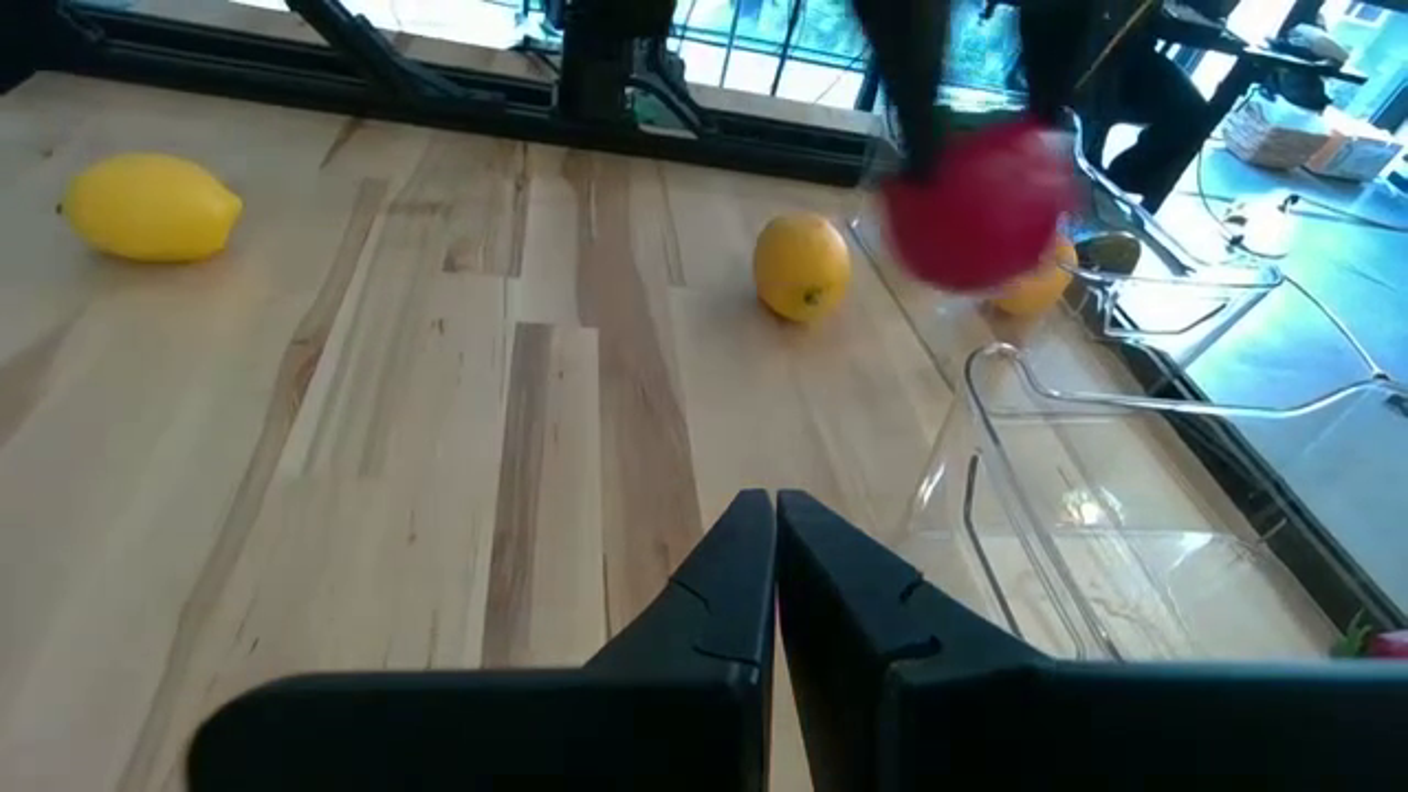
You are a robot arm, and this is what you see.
Prompt: Suppose the round yellow-orange lemon-shaped fruit at (799, 254) is dragged straight away from the lemon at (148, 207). Which way does it move in the camera's view, left or right? Format: JSON
Response: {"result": "right"}

Prompt: Tap the lemon on its side farthest from the round yellow-orange lemon-shaped fruit at (799, 254). Does it scoot right or left as the camera sees it? Format: JSON
Response: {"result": "right"}

